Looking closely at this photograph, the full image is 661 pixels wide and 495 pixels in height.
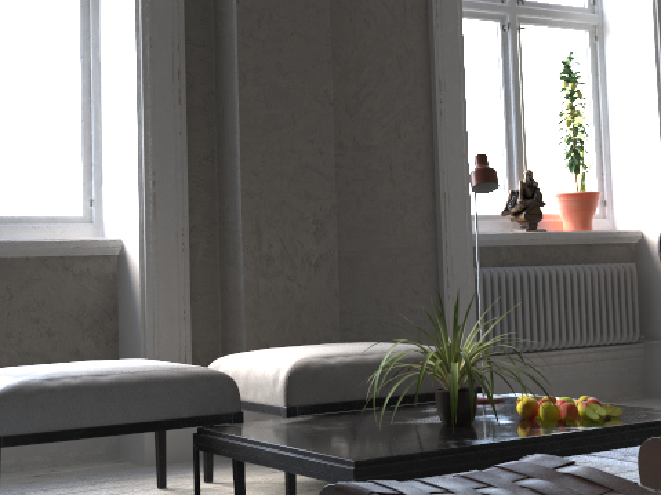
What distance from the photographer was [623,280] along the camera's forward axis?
6.60 m

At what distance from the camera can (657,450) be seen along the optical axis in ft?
9.03

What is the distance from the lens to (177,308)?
4.97 metres

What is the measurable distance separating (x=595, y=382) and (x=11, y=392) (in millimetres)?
3858

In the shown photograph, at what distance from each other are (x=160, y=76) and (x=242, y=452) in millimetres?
1994

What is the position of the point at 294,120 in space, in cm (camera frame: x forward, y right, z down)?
(511, -15, -53)

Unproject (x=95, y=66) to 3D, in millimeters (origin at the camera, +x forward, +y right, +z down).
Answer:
(5220, -1017, -782)

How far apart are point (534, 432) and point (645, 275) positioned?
350 centimetres

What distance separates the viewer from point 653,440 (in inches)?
109

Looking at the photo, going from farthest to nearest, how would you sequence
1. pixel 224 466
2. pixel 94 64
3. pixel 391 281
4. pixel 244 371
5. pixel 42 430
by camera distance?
1. pixel 391 281
2. pixel 94 64
3. pixel 224 466
4. pixel 244 371
5. pixel 42 430

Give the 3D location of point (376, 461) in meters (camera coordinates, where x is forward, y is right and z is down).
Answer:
(3.09, 0.11, 0.53)

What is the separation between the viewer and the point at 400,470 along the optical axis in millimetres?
3118

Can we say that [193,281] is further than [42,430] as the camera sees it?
Yes

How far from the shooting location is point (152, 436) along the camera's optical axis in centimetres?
487

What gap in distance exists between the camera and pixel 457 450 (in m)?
3.23

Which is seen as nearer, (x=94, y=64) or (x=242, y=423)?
(x=242, y=423)

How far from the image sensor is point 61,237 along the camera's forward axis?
512 cm

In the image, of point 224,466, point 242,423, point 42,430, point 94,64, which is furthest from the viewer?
point 94,64

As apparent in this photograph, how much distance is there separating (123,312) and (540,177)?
714cm

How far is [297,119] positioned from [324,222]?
1.49ft

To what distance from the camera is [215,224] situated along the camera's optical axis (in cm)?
511

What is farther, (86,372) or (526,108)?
(526,108)

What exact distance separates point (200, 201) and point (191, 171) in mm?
133
